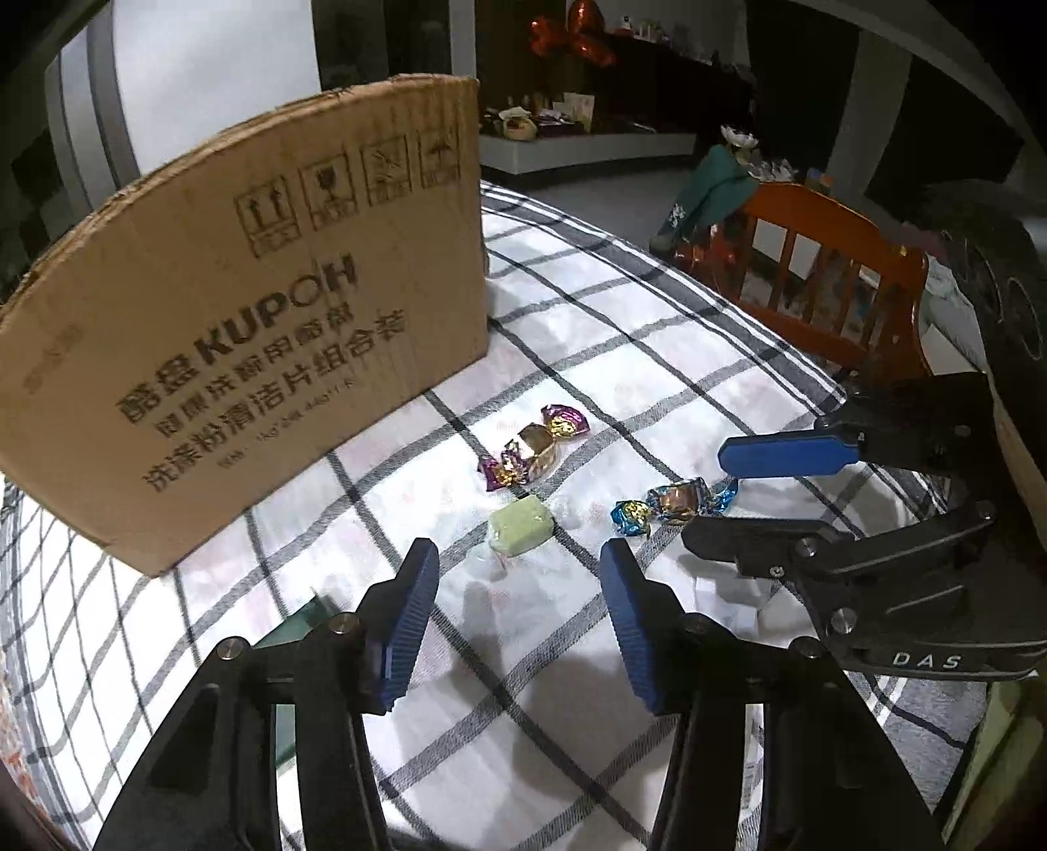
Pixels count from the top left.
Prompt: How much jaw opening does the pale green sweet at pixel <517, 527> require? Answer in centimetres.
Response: 3

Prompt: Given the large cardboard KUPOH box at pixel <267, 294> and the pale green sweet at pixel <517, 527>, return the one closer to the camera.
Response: large cardboard KUPOH box

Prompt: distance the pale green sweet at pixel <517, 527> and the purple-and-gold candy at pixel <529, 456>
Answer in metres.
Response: 0.03

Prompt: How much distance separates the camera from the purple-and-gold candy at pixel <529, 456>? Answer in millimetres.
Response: 168

